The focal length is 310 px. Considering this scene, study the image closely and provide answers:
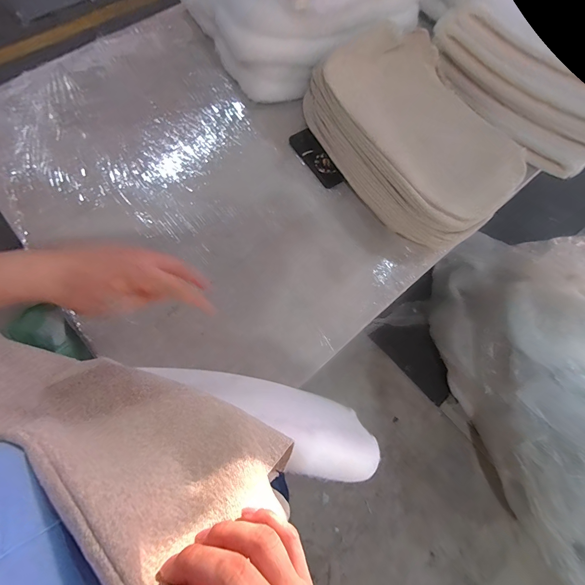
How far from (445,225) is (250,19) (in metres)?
0.57

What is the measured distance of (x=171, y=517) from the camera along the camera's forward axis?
9.58 inches

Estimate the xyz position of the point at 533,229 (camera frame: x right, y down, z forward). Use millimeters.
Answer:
(1306, -343, 1667)

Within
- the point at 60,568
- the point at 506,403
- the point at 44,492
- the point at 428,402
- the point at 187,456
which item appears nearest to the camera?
the point at 60,568

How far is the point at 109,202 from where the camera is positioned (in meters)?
0.68

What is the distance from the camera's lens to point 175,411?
352mm

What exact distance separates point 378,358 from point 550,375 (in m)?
0.62

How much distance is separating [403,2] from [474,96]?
258 mm

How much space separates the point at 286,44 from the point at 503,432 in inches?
48.30

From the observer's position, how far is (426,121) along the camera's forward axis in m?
0.65

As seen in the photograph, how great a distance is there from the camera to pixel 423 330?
1338 millimetres

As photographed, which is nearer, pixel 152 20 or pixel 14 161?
pixel 14 161

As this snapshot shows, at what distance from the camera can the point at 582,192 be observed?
152.7 centimetres

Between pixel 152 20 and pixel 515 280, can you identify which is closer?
pixel 152 20

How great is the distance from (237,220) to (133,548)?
1.965ft

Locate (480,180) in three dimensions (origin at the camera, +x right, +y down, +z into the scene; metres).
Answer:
(0.372, -0.223, 0.609)

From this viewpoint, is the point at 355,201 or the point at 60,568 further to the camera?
the point at 355,201

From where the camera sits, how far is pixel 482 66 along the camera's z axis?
65.8 centimetres

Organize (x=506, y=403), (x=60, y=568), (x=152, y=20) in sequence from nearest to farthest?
(x=60, y=568) < (x=152, y=20) < (x=506, y=403)

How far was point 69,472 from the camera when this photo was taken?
209 millimetres

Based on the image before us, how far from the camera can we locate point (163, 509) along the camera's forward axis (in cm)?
24.3

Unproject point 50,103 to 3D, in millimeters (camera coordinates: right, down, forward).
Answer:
(-582, -455, 739)

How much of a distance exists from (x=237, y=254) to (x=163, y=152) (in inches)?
12.13
